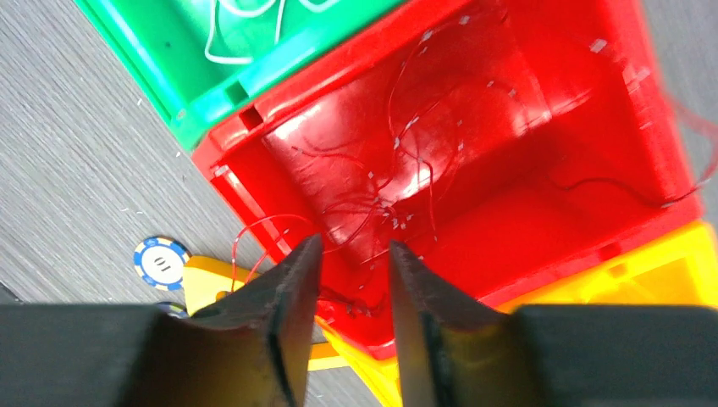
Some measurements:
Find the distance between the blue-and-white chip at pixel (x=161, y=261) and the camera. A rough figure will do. approx. 24 centimeters
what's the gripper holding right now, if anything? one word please nothing
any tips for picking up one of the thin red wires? pinch one loose strand gently and lift slowly so it doesn't snag on the others.
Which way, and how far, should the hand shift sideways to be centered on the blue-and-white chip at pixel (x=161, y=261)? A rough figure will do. 13 centimeters left
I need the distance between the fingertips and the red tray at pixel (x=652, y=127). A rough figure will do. approx. 12 centimeters
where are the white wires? in the green bin
